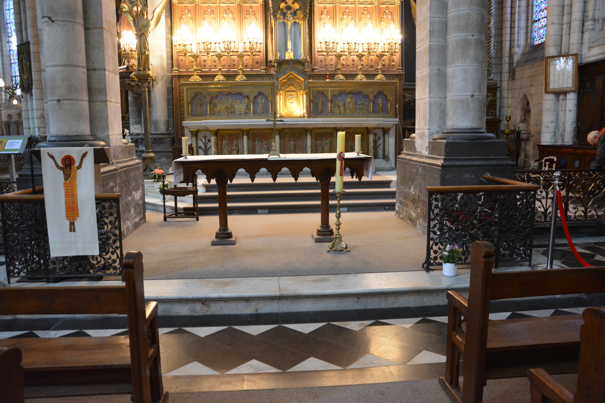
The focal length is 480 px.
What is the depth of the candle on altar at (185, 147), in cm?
597.7
